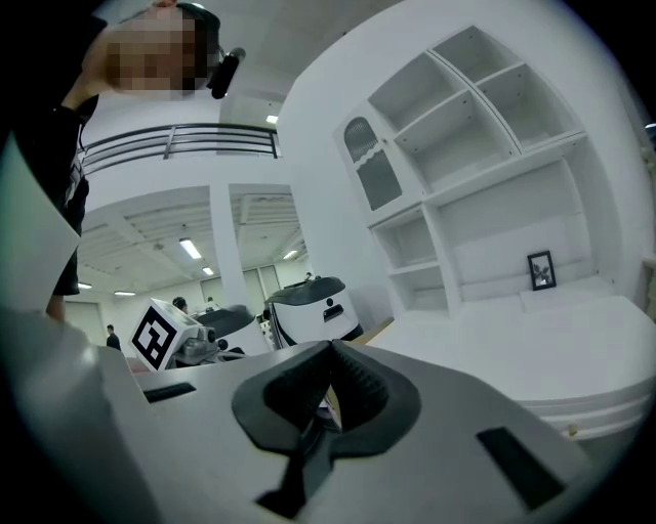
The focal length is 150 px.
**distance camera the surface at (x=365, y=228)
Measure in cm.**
It's roughly 116.5 centimeters from the lens.

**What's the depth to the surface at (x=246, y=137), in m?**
Maybe 2.043 meters.

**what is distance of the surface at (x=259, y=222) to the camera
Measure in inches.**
Depth: 124.4 inches.

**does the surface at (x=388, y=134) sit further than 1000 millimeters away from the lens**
no

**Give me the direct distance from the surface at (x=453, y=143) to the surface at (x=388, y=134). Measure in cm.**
roughly 35.9 centimeters

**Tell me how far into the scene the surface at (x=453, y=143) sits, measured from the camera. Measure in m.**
0.553 meters.

